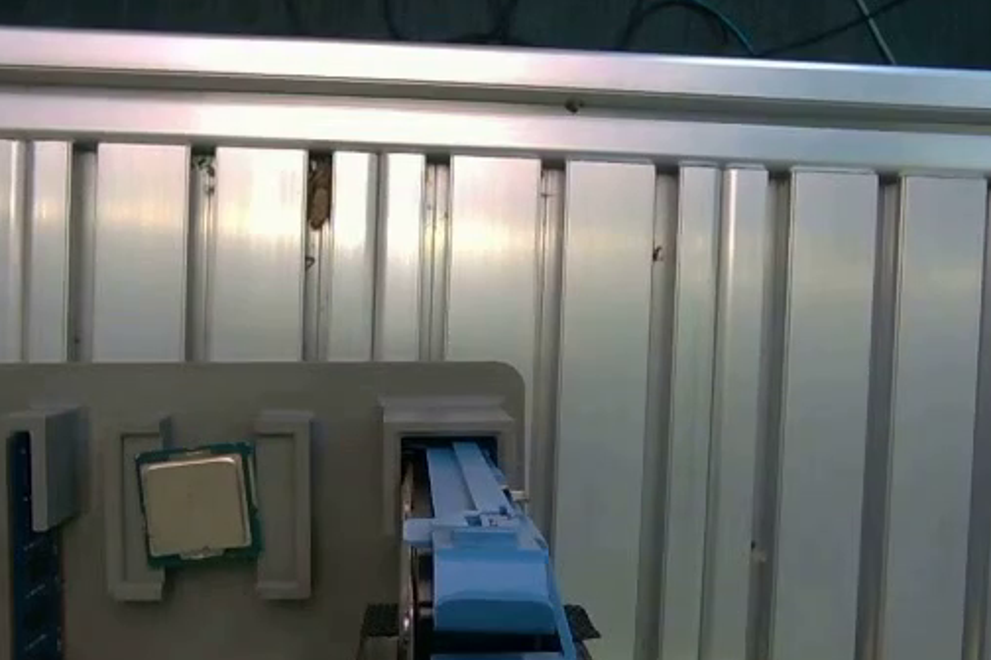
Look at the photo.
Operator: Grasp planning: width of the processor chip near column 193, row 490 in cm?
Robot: I'd put it at 3.4 centimetres.
